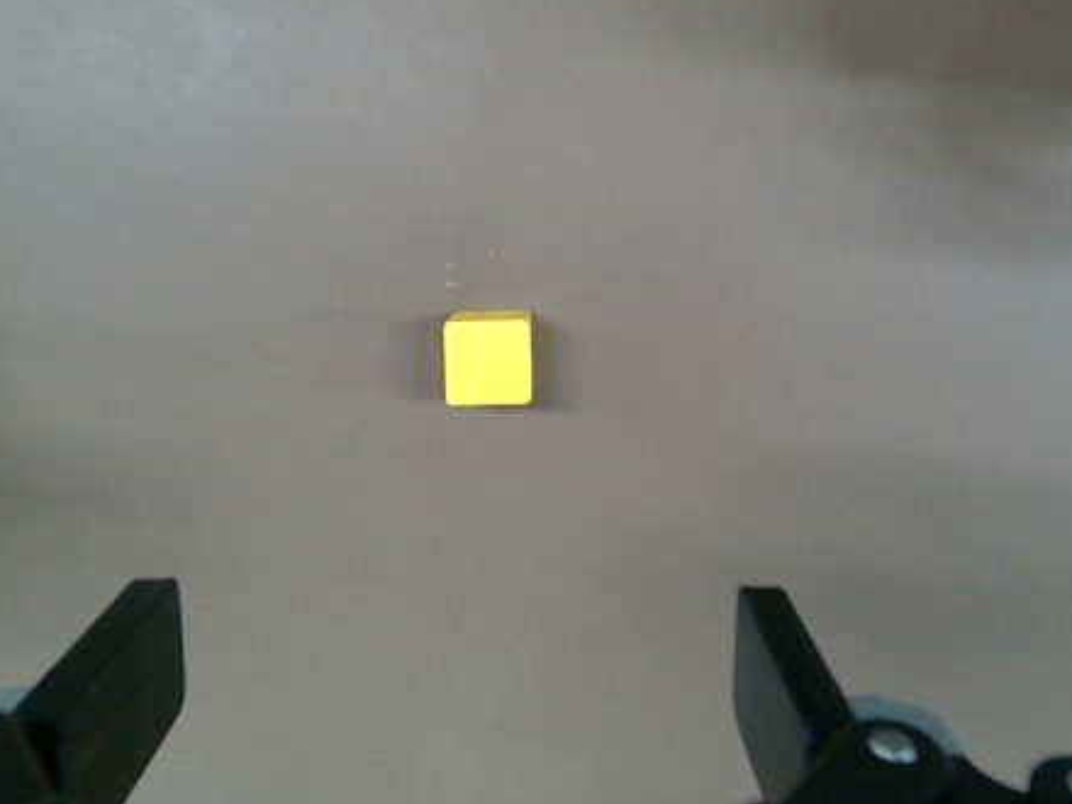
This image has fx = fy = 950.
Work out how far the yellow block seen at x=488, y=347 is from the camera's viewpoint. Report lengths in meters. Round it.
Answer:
roughly 0.54m
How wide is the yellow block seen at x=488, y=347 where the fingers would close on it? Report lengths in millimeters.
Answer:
roughly 51mm
